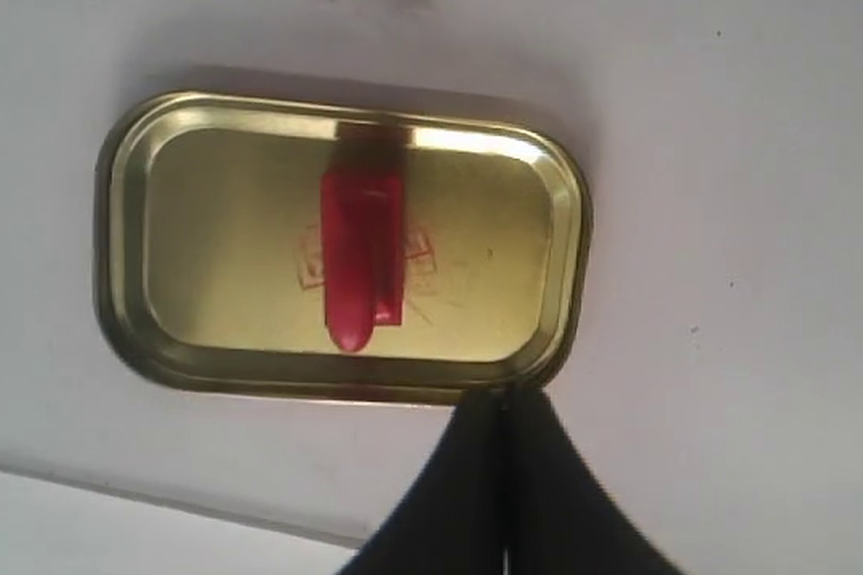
Align with the gold tin lid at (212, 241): left or right? Answer: left
Project the fingertip-to-gold tin lid vector onto the approach axis: how long is it? Answer: ~0.110 meters
